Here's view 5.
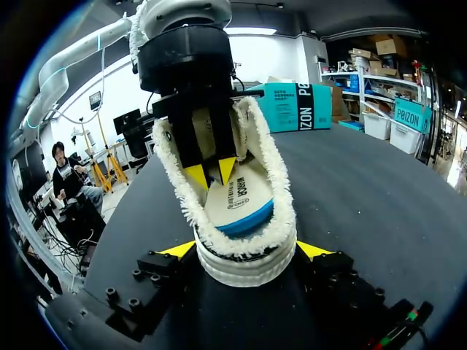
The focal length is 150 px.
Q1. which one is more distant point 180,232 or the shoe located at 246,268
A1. point 180,232

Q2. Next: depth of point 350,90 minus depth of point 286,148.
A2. roughly 62.7 inches

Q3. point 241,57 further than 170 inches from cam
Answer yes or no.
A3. no

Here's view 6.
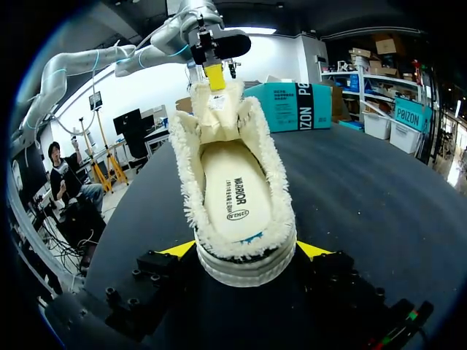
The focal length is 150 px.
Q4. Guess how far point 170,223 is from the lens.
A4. roughly 5.9 inches

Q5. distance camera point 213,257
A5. roughly 2.9 inches

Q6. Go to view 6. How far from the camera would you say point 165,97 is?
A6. roughly 101.5 inches

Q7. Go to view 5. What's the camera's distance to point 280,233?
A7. roughly 2.7 inches

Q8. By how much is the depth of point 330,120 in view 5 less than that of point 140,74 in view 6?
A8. 67.4 inches

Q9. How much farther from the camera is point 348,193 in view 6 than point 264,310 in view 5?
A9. 3.3 inches

